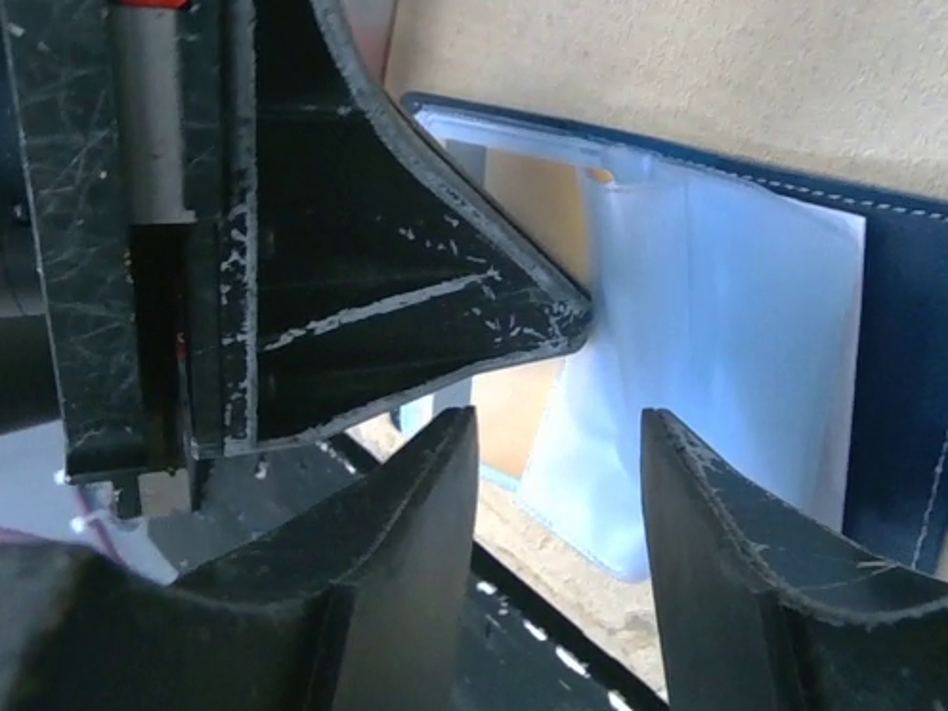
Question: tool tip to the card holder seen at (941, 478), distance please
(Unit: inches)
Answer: Right now, the card holder seen at (941, 478) is 2.8 in from the gripper tips.

